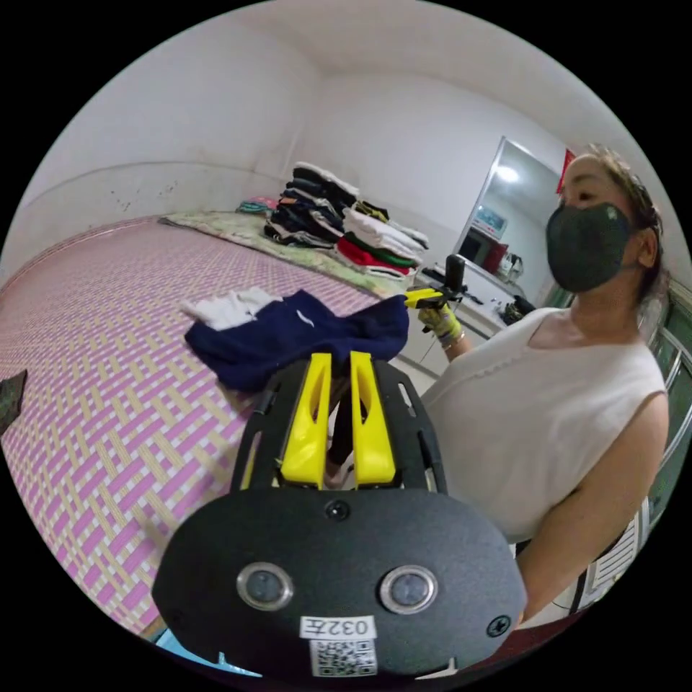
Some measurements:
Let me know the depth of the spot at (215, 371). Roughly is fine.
About 33 centimeters
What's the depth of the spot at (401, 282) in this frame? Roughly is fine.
About 115 centimeters
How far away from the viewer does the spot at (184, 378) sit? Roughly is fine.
About 29 centimeters
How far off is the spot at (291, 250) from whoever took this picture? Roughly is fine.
About 102 centimeters
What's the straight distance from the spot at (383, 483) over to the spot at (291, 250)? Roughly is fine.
About 118 centimeters
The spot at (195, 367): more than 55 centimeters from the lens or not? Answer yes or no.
No
